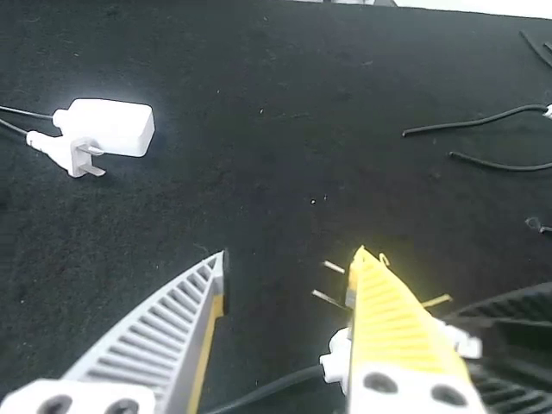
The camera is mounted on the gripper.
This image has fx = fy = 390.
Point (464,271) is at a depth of 9in.
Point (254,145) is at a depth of 11in.
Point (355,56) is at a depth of 14in.
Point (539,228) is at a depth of 10in.
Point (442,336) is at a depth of 3in.
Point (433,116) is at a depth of 13in.
